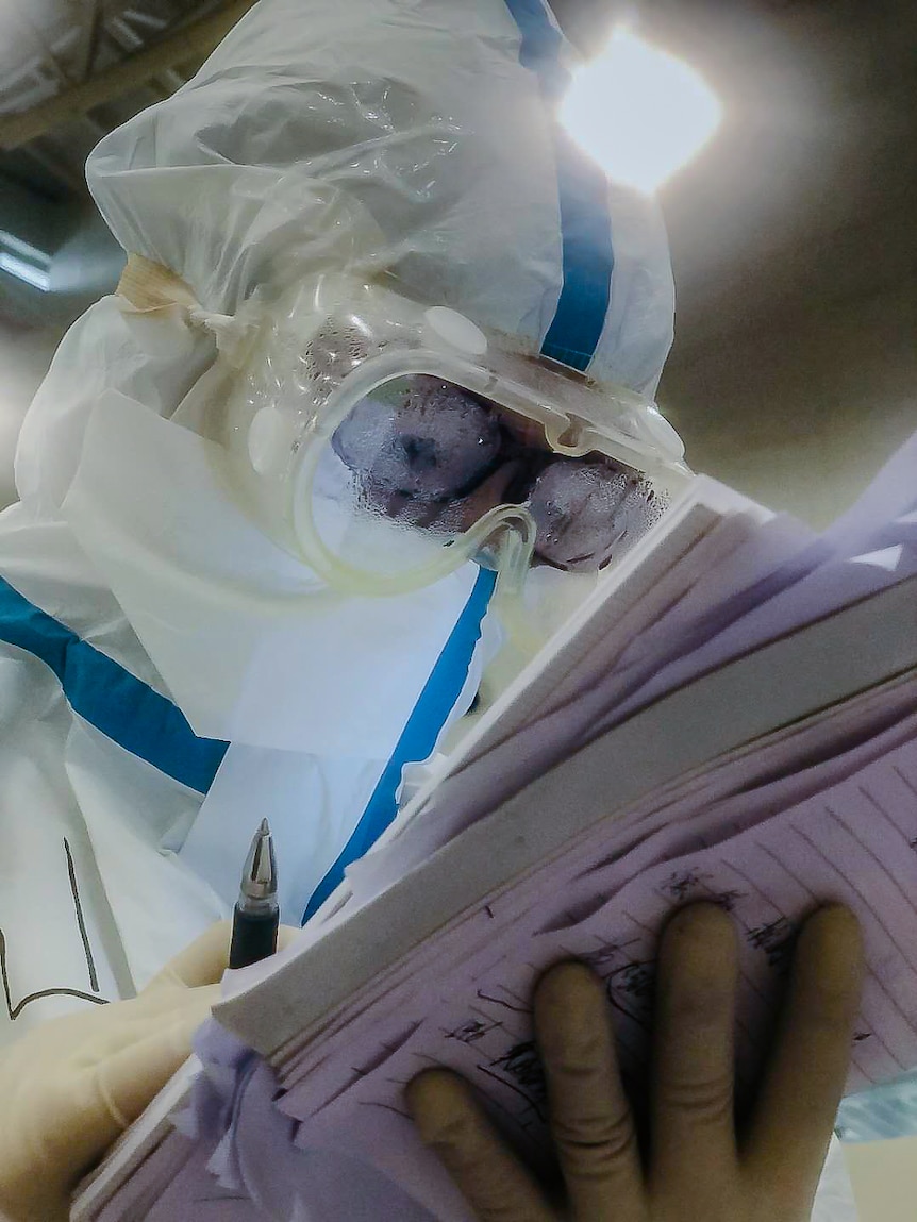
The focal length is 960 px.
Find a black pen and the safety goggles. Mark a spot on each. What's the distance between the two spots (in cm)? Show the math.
Black pen: pixel (255, 904), depth ≈ 21.8 cm
Safety goggles: pixel (433, 446), depth ≈ 35.4 cm
Offset in the image plane ≈ 13.2 cm
Depth offset = 35.4 - 21.8 = 13.6 cm
Total distance = sqrt(offset in the image plane^2 + depth offset^2) = sqrt(13.2^2 + 13.6^2) = 19.0 cm
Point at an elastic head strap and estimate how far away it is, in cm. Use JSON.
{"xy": [153, 286], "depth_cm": 34.2}
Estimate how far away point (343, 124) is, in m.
0.33
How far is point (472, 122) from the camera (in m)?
0.33
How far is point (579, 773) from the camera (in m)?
0.16
